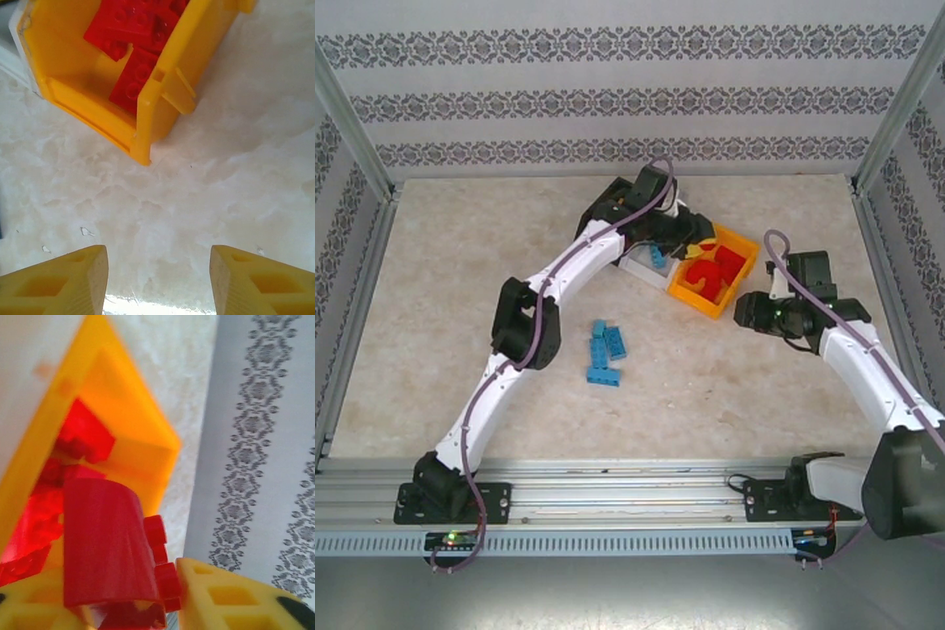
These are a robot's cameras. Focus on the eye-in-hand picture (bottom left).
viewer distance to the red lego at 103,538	6.7 centimetres
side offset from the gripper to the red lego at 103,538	1.0 centimetres to the left
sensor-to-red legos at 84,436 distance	16.4 centimetres
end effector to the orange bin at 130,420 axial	8.9 centimetres
